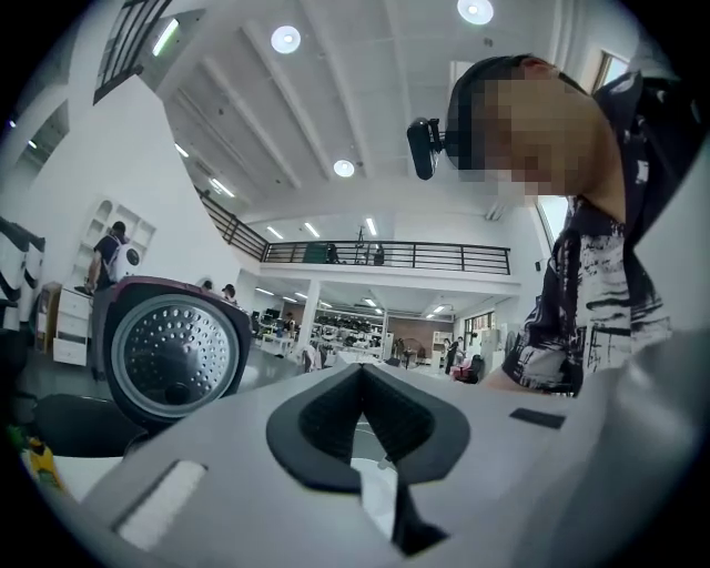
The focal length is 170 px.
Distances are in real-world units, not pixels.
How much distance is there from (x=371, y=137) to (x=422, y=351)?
28.476 feet

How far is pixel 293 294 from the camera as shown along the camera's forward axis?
7.636m

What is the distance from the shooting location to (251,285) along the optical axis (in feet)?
21.278

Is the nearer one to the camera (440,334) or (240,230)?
(240,230)

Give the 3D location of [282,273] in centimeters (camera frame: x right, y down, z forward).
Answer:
(-240.1, -27.1, 510.2)

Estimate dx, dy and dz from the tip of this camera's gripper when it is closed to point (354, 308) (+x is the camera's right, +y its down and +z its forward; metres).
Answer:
(-0.149, 1.246, 7.850)

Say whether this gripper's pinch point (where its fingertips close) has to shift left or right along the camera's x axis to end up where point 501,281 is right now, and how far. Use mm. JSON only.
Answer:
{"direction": "right", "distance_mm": 3611}

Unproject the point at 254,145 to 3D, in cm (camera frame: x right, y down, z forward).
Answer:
(-347.3, -460.9, 421.3)

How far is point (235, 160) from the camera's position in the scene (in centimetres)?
447.7

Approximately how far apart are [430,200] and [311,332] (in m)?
5.385

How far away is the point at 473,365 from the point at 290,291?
7692mm

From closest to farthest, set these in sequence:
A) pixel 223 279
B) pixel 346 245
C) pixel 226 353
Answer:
1. pixel 226 353
2. pixel 223 279
3. pixel 346 245

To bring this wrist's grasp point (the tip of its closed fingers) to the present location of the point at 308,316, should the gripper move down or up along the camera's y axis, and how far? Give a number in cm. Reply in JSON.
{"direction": "down", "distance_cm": 92.6}

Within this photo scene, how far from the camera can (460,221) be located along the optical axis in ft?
14.277

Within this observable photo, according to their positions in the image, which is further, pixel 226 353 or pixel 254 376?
pixel 254 376

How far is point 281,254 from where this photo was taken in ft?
19.035

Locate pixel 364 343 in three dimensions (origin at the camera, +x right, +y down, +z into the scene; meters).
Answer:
(0.177, 1.554, 4.085)

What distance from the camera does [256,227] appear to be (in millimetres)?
7760

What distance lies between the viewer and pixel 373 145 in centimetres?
421.7

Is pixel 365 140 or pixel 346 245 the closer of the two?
pixel 365 140

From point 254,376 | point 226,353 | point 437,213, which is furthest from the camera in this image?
point 437,213

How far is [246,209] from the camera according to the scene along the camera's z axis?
23.070 ft

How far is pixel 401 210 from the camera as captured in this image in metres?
4.956

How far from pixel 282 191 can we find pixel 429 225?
6105mm

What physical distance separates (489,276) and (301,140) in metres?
6.757

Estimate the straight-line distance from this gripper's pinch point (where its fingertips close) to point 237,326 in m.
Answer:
0.303

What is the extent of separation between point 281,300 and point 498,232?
9.300 meters
